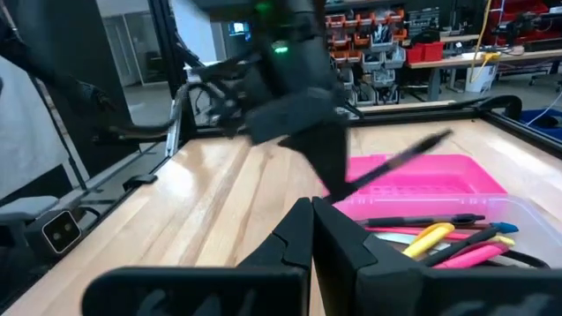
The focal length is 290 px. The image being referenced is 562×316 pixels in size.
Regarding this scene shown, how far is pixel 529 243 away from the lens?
0.923 ft

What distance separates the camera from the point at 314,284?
0.907ft

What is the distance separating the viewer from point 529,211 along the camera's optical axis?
297 mm

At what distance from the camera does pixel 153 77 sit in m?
4.82

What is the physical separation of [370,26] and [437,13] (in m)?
1.99

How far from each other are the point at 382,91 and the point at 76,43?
2363mm

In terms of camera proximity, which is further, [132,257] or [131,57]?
[131,57]

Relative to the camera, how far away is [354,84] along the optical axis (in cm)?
211.9

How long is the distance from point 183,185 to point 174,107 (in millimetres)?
256

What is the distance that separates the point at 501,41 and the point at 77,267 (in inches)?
125.58

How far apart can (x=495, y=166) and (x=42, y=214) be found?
2.129ft

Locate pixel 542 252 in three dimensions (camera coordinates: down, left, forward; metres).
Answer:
(0.090, -0.249, 0.269)

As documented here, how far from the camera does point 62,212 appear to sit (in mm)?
361

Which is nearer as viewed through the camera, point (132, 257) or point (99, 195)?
point (132, 257)

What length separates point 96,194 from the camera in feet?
7.53

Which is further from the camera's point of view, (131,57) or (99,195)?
(131,57)

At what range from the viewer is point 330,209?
0.09 metres

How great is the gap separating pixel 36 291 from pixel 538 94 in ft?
13.44

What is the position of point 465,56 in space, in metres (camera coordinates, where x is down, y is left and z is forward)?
(-0.721, -1.316, 2.019)

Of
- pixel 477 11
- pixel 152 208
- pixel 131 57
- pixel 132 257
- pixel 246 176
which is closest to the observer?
pixel 132 257

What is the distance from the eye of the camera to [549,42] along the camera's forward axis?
2.14 m

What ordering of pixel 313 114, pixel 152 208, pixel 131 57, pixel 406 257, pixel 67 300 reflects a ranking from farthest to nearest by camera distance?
pixel 131 57 > pixel 152 208 > pixel 67 300 > pixel 313 114 > pixel 406 257

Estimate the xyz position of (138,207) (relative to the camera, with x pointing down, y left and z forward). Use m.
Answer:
(0.078, 0.224, 0.445)
